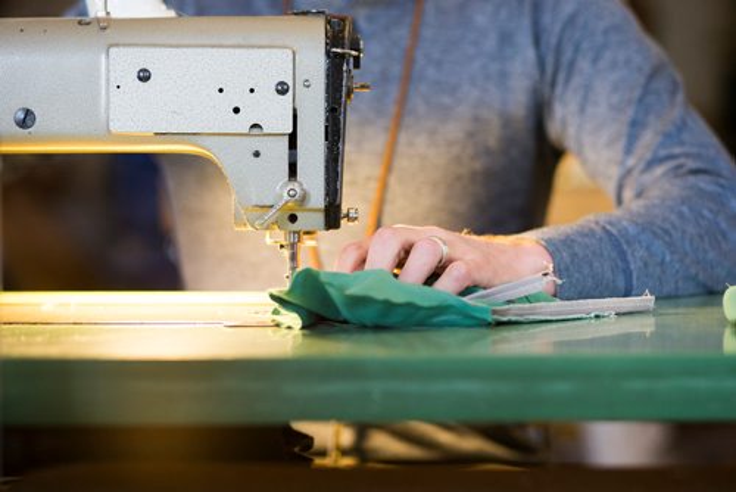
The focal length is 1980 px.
Compute the depth of the folded green cloth at (429, 304) in camera coordinates. I need it in m. No need to be exact. Answer: approx. 1.3 m
